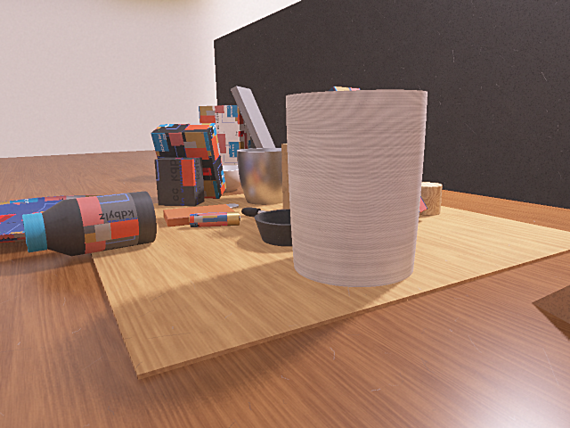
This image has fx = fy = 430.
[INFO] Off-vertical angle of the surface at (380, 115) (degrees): 0 degrees
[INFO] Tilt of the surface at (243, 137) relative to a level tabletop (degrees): 90 degrees
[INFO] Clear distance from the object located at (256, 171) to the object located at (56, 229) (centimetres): 16.7 cm
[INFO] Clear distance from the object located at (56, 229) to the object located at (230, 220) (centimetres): 4.6 cm
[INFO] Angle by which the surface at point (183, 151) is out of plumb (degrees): 20 degrees
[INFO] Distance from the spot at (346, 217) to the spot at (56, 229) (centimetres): 22.3 cm
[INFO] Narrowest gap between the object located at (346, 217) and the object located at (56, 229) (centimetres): 12.3 cm
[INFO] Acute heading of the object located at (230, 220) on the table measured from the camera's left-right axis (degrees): 6 degrees
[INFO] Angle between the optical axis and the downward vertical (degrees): 78 degrees
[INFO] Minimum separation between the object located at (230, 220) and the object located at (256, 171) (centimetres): 9.6 cm
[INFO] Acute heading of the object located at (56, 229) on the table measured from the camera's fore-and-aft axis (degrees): 57 degrees
